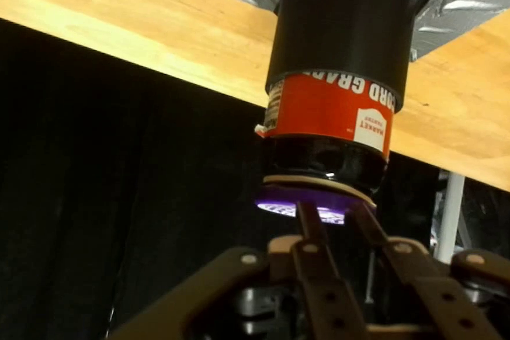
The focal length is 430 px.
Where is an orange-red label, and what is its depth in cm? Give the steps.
Position in the image: (335, 105)
Endpoints: (270, 99), (392, 120)
Apparent size = sqrt((392 - 270)^2 + (120 - 99)^2) = 124 px
True size: about 6.4 cm
Depth = focal length * true size / apparent size = 430 * 6.4 / 124 = 22.2 cm
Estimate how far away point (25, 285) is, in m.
0.641
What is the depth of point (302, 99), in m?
0.212
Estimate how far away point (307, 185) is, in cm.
20.7
